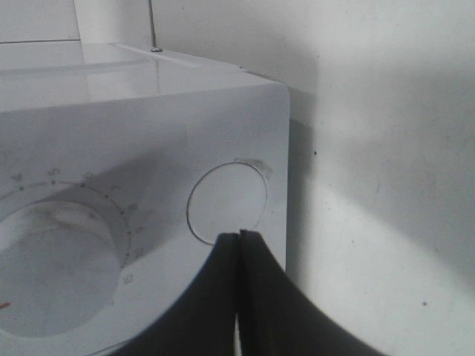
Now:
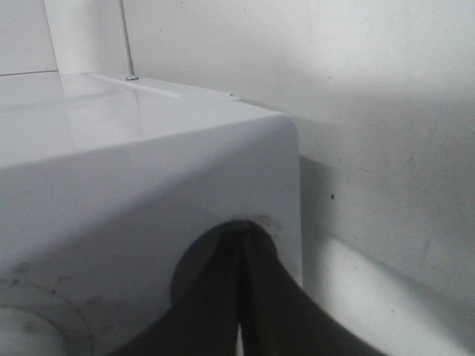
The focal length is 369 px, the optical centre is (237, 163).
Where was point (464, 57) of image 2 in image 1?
[408, 45]
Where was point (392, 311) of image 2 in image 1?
[352, 240]
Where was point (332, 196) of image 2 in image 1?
[315, 153]
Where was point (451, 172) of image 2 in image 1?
[396, 130]
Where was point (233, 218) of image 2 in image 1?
[235, 159]
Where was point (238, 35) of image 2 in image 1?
[250, 18]
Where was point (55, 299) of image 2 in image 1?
[107, 201]
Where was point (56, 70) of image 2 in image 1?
[79, 39]
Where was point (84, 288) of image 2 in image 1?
[127, 196]
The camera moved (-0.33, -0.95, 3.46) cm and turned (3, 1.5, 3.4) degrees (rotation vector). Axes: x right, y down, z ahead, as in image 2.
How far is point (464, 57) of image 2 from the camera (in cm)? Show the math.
Same point in image 1: (408, 45)
Lens distortion: small
Without the rotation = (408, 45) rotated by (-3, -1.5, -3.4) degrees = (387, 58)
Shift in x = 387 - 464 = -77 px
Pixels from centre = 387 - 237 = 150 px
Depth = (focal length * move right - pixels from centre * move ahead) / shift = (369 * (-0.33) - 150 * 3.46) / (-77) = (-121.77 - 519) / (-77) = -640.77 / (-77) = 8.3 cm
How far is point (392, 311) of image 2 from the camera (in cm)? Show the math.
Same point in image 1: (352, 240)
Lens distortion: small
Without the rotation = (352, 240) rotated by (-3, -1.5, -3.4) degrees = (348, 253)
Shift in y = 253 - 311 = -58 px
Pixels from centre = 253 - 163 = 90 px
Depth = (focal length * move down - pixels from centre * move ahead) / shift = (369 * (-0.95) - 90 * 3.46) / (-58) = (-350.55 - 311.4) / (-58) = -661.95 / (-58) = 11.4 cm
